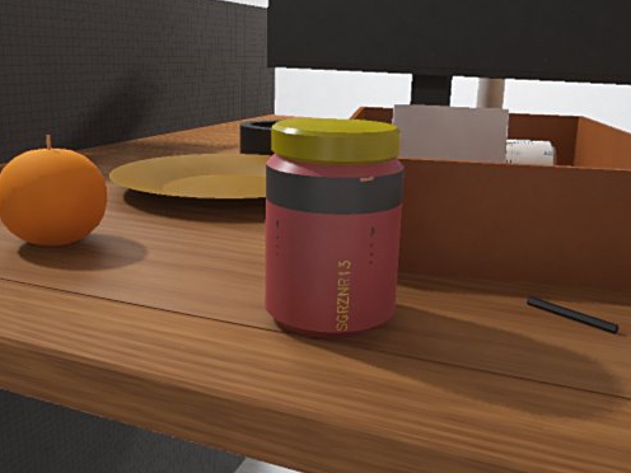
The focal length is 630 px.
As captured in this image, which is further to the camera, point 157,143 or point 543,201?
point 157,143

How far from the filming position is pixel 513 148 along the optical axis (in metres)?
0.626

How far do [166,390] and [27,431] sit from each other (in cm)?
66.5

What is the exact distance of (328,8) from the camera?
0.956m

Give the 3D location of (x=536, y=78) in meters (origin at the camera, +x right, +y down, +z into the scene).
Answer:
(0.294, -0.211, 0.829)

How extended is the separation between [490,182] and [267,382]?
0.642 feet

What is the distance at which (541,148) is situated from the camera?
0.623 meters

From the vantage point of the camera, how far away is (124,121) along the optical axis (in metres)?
0.925

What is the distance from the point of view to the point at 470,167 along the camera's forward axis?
0.386 metres

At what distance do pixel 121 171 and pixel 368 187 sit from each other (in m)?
0.396

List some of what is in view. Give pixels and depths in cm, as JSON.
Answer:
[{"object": "plate", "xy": [200, 178], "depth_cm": 66.5}, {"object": "jar", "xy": [332, 225], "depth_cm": 29.4}]

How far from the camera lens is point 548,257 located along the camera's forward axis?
395 millimetres

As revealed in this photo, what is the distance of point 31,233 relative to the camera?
42.0 centimetres

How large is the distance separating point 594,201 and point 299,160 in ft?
0.650

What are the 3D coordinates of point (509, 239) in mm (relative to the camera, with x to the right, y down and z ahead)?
(122, 2, 395)

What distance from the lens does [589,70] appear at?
2.604ft
